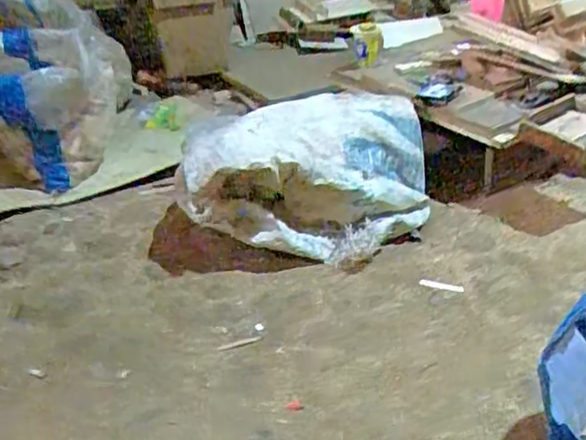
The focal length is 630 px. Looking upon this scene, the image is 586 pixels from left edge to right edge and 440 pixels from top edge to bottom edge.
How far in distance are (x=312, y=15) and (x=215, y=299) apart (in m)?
1.10

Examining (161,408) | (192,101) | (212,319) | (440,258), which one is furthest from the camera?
(192,101)

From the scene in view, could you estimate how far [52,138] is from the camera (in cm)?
135.3

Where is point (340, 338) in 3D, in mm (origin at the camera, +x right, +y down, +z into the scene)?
(73, 183, 956)

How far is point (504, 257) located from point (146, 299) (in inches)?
23.87

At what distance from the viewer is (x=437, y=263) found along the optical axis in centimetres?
109.0

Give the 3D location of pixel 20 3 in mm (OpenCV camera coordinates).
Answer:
(-560, -443, 1337)

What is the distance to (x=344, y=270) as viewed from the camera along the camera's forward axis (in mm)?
1093

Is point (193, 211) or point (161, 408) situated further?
point (193, 211)

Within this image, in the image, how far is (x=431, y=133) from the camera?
1.24 metres

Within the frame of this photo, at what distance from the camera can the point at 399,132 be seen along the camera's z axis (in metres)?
1.17

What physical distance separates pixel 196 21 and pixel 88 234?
90.0 centimetres

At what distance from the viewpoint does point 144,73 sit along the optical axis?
6.194 ft

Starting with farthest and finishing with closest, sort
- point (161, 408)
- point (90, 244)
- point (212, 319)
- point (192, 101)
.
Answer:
point (192, 101) → point (90, 244) → point (212, 319) → point (161, 408)

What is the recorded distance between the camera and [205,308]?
3.333 ft

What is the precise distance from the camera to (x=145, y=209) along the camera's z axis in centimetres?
128.1

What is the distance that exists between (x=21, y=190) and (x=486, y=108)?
3.279 feet

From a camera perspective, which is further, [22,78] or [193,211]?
[22,78]

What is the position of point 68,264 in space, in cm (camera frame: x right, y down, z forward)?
(-41.7, 8.5, 117.6)

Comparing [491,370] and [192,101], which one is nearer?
[491,370]

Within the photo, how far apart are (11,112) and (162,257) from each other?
1.553ft

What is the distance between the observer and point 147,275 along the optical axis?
1089 millimetres

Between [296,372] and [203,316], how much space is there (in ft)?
0.62
